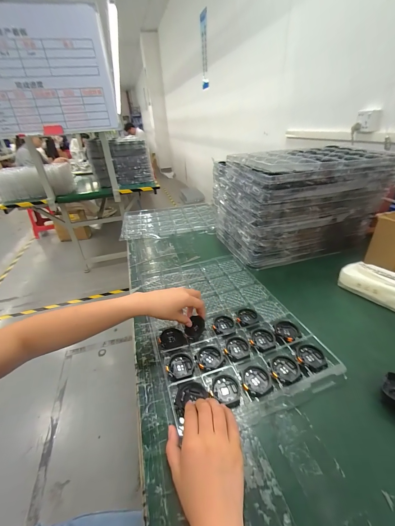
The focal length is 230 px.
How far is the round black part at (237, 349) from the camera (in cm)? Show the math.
Endpoints: (224, 350), (250, 350)
Real span ~ 5.1 cm
Span in pixels = 250 - 224 = 26 px
Depth = focal length * real span / span in pixels = 230 * 5.1 / 26 = 45.1 cm
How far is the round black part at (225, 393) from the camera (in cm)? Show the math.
Endpoints: (227, 374), (227, 407)
Real span ~ 5.3 cm
Span in pixels = 407 - 374 = 33 px
Depth = focal length * real span / span in pixels = 230 * 5.3 / 33 = 36.9 cm
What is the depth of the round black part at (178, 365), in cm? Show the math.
Endpoints: (166, 366), (194, 366)
Real span ~ 5.2 cm
Span in pixels = 194 - 166 = 28 px
Depth = focal length * real span / span in pixels = 230 * 5.2 / 28 = 42.7 cm
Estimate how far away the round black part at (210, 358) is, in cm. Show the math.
Endpoints: (196, 358), (224, 358)
Real span ~ 5.3 cm
Span in pixels = 224 - 196 = 28 px
Depth = focal length * real span / span in pixels = 230 * 5.3 / 28 = 43.5 cm
